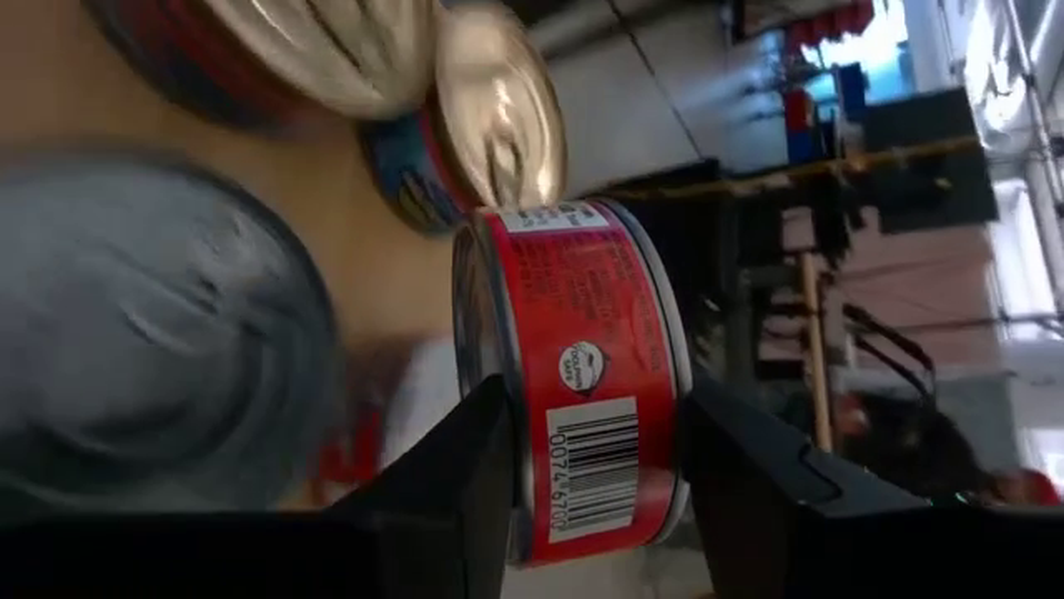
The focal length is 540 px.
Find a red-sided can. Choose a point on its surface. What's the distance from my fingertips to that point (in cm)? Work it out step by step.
Where the fingertips would meet: at (588, 395), depth: about 10.9 cm
Red-sided can: at (574, 375), depth: about 9.0 cm
Ahead = object depth - fingertip depth = 9.0 - 10.9 = -1.9 cm
Right of the fingertips: about -0.4 cm
Down from the fingertips: about -0.7 cm
Distance = sqrt(ahead^2 + right^2 + down^2) = sqrt((-1.9)^2 + (-0.4)^2 + (-0.7)^2) = 2.1 cm
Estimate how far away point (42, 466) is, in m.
0.09
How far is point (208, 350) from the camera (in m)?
0.12
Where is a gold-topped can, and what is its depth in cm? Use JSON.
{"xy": [496, 108], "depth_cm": 20.4}
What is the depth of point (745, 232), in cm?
237.6
